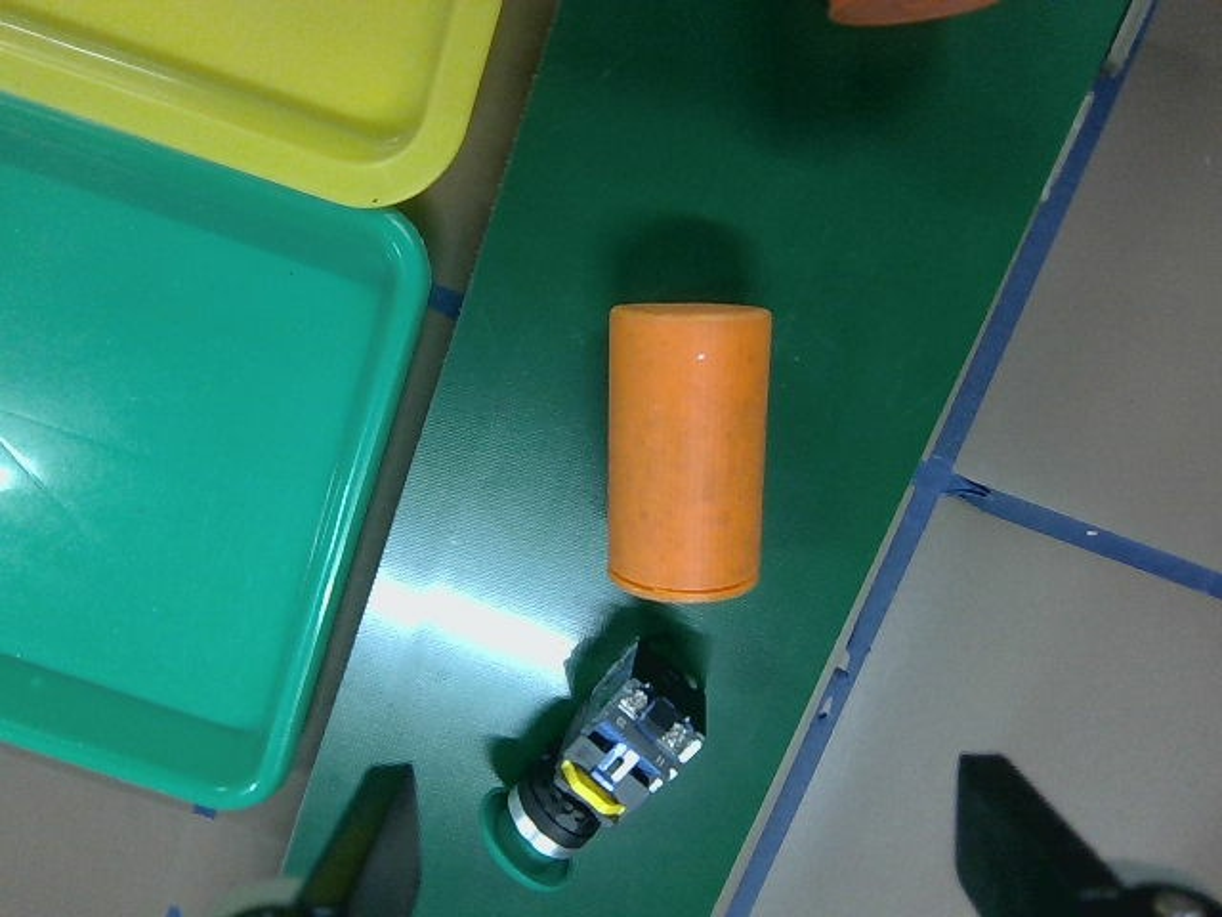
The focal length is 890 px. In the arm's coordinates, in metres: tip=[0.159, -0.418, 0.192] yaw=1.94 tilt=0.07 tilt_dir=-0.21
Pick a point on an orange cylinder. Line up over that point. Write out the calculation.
Orange cylinder: at (690, 362)
Going straight down, the gripper lands at: (664, 520)
Offset right in the picture ≈ 0.006 m
Offset up in the picture ≈ 0.070 m
Picture right, in the arm's axes = (cos(yaw), sin(yaw)) = (cos(1.94), sin(1.94)) = (-0.361, 0.933)
Picture up, in the arm's axes = (-sin(yaw), cos(yaw)) = (-0.933, -0.361)
Move = offset right · picture right + offset up · picture up = 0.006 · (-0.361, 0.933) + 0.070 · (-0.933, -0.361) = (-0.067, -0.020) m
Target = tip + move = (0.159, -0.418) + (-0.067, -0.020) = (0.092, -0.438) m
Distance to move = √((-0.067)² + (-0.020)²) = 0.070 m
Lined up before moving (within 0.02 m)? 0.070 ≥ 0.02, so no
